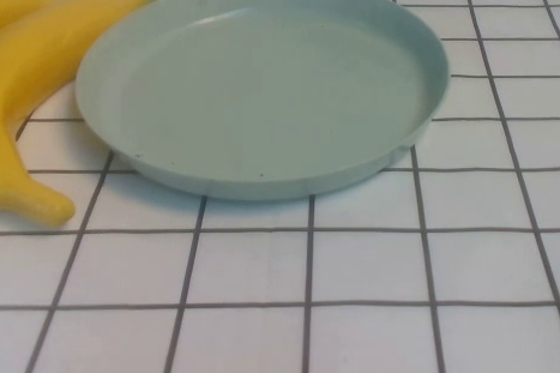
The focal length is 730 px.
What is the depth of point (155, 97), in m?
0.381
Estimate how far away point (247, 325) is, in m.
0.274
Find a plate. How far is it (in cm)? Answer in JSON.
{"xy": [253, 90], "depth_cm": 38.9}
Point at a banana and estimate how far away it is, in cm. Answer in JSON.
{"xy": [31, 58], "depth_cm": 36.4}
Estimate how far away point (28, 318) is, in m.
0.275
